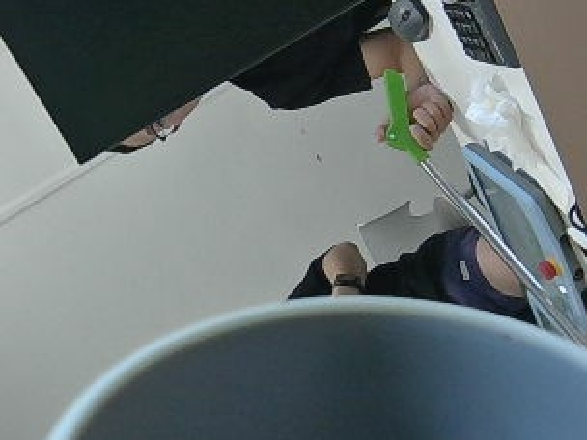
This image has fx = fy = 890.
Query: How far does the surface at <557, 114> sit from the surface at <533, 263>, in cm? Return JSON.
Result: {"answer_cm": 68.0}
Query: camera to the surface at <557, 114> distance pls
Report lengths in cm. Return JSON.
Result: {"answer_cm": 73.0}
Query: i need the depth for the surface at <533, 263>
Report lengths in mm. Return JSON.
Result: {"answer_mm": 1374}
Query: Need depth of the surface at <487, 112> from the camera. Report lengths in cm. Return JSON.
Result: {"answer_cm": 117.2}
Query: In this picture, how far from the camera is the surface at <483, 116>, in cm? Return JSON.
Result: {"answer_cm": 117.3}
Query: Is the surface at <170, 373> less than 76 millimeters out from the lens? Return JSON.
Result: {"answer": false}
